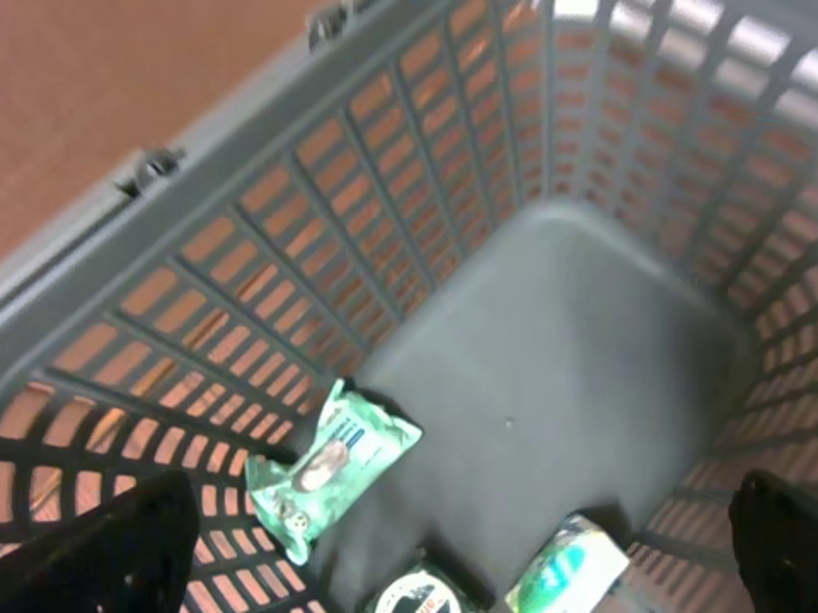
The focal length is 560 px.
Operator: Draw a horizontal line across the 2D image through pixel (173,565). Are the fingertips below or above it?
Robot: above
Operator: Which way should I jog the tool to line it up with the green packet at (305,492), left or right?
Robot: left
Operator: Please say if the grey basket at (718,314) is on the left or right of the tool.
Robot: right
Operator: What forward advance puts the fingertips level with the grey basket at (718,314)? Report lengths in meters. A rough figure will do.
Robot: 0.30 meters
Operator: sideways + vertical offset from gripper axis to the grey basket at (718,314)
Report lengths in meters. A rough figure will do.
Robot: right: 0.20 meters and down: 0.12 meters
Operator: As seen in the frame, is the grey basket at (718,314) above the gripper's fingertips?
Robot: yes
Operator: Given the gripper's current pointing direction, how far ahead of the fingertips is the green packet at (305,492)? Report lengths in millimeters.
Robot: 217 millimeters
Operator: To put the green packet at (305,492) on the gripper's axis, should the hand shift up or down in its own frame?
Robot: down
